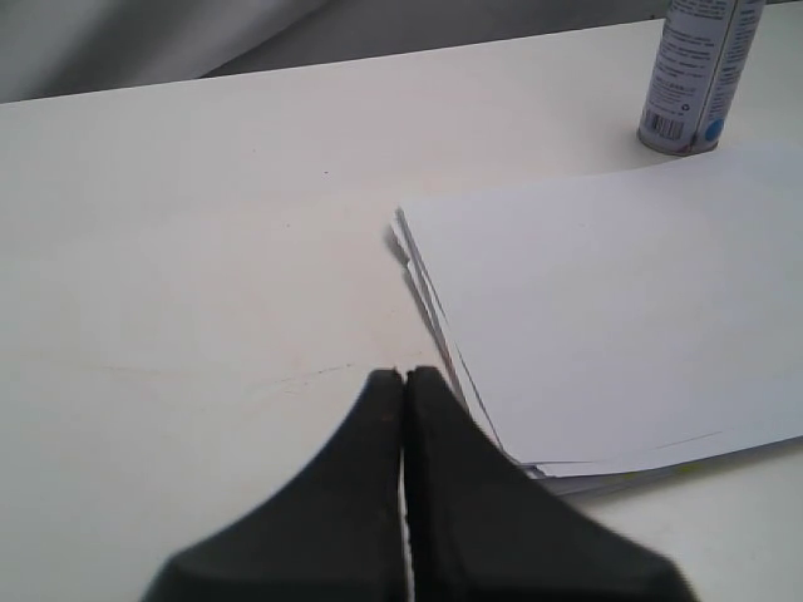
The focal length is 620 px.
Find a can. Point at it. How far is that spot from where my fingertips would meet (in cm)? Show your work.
Where the fingertips would meet: pixel (408, 437), depth ≈ 12.0 cm
Can: pixel (696, 75), depth ≈ 44.3 cm
Ahead = object depth − fingertip depth = 44.3 − 12.0 = 32.3 cm
Right of the fingertips ≈ 21.0 cm
Down from the fingertips ≈ -17.2 cm
Distance = √(ahead² + right² + down²) = √(32.3² + 21.0² + (-17.2)²) = 42.2 cm
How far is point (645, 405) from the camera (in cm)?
29.8
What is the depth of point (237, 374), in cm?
32.8
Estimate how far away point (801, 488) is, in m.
0.271
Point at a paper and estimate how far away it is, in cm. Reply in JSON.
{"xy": [615, 315], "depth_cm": 34.4}
